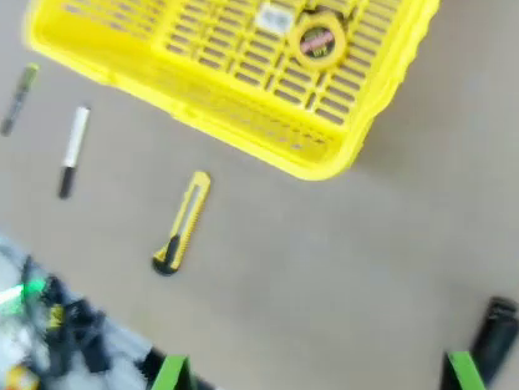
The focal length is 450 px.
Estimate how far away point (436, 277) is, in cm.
48.8
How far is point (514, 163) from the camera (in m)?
0.455
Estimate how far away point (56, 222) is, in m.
0.598
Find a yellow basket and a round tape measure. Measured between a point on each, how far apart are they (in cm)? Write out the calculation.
Yellow basket: at (178, 9), depth: about 50.6 cm
Round tape measure: at (316, 40), depth: about 45.7 cm
Offset across the image: about 18.6 cm
Depth offset = 50.6 - 45.7 = 4.9 cm
Total distance = sqrt(offset across the image^2 + depth offset^2) = sqrt(18.6^2 + 4.9^2) = 19.2 cm
